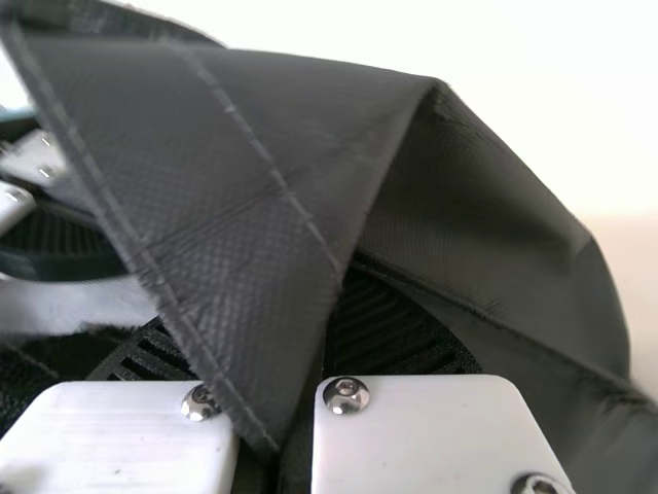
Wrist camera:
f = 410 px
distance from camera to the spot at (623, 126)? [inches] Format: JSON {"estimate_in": 15.8}
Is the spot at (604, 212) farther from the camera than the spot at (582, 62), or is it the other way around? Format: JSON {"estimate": "spot at (604, 212)"}
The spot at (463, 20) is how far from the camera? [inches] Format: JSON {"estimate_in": 15.9}
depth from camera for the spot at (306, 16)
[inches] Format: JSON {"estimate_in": 19.7}
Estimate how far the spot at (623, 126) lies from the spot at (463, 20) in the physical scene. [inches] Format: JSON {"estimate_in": 7.6}
